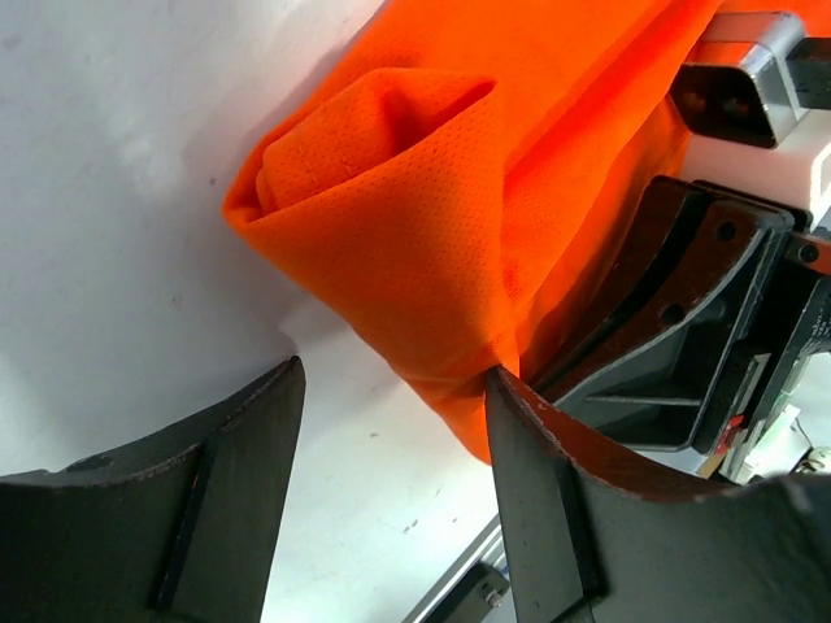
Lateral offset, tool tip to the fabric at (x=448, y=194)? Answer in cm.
1.3 centimetres to the right
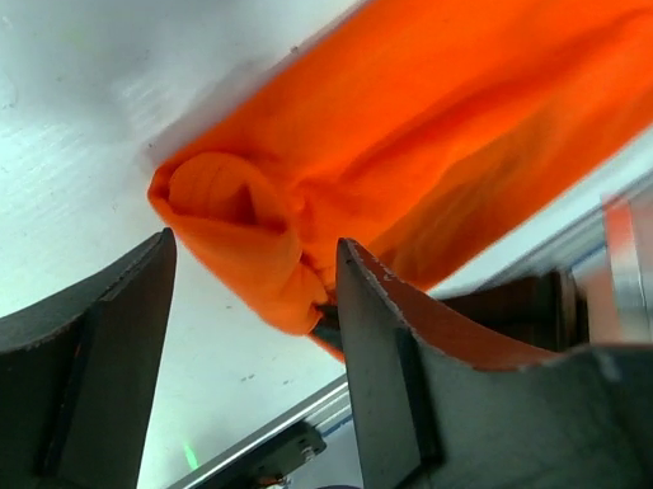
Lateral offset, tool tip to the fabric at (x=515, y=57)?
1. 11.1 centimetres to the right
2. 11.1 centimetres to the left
1.
